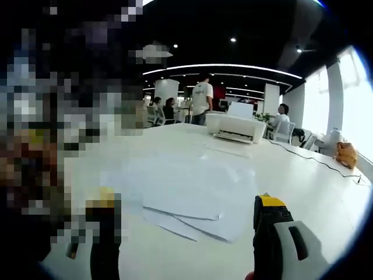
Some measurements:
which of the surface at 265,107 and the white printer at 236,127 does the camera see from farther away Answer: The surface at 265,107
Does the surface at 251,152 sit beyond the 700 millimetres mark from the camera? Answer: No
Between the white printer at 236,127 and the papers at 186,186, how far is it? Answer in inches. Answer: 25.4 inches
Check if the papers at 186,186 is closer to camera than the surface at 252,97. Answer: Yes
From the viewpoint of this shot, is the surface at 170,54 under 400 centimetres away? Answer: Yes
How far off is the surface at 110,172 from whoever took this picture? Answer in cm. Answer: 29.4 centimetres
